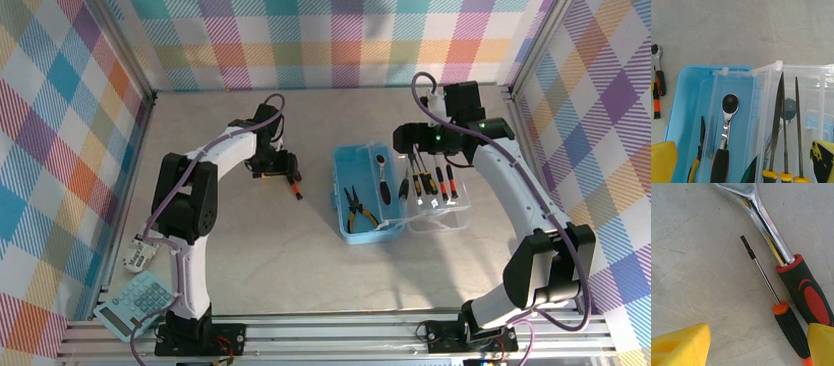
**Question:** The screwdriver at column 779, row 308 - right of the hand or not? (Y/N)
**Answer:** Y

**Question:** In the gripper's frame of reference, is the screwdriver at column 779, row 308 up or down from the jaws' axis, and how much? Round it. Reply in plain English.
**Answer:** I'd say 1 cm up.

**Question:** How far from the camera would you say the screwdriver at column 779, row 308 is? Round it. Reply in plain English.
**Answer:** 10 cm from the camera.

